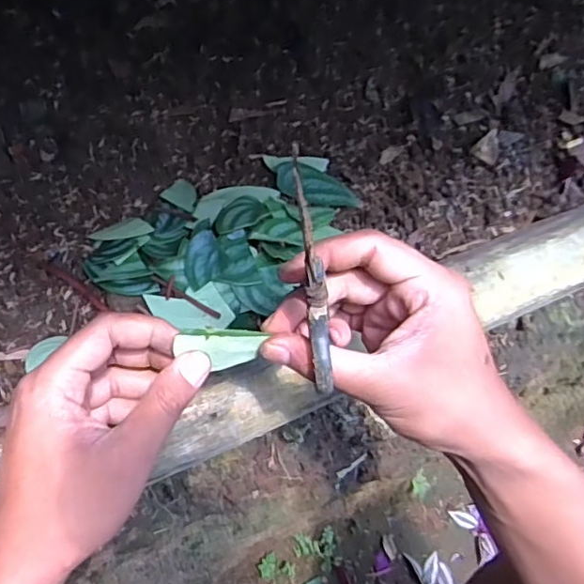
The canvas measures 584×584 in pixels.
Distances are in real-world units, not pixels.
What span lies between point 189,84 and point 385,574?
62.3cm

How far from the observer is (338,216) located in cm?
51.0

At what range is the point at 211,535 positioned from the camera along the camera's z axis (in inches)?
20.44

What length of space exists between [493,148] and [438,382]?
1.133 ft

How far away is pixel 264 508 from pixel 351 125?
369mm

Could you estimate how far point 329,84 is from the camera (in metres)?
0.582

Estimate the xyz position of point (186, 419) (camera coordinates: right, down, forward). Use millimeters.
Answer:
(-73, 86, 371)

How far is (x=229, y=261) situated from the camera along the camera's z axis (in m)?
0.411

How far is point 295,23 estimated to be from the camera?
60.5 cm

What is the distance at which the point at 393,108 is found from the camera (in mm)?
589

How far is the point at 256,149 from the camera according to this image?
53.1 cm

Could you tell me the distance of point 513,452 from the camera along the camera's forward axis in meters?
0.304

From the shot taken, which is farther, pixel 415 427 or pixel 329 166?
pixel 329 166

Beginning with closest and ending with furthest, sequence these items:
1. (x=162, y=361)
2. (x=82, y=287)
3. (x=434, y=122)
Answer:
1. (x=162, y=361)
2. (x=82, y=287)
3. (x=434, y=122)

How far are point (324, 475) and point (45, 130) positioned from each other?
40.3cm

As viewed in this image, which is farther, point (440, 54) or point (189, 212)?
point (440, 54)

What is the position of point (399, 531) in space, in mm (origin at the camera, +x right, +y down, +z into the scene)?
(134, 315, 751)

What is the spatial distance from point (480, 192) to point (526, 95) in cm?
15.2

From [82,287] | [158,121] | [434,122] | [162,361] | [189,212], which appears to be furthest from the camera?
[434,122]

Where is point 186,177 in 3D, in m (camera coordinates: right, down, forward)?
(-0.095, -0.097, 0.492)

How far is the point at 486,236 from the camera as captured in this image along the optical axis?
0.524 m

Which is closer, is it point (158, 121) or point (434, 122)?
point (158, 121)

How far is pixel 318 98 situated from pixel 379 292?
314 mm
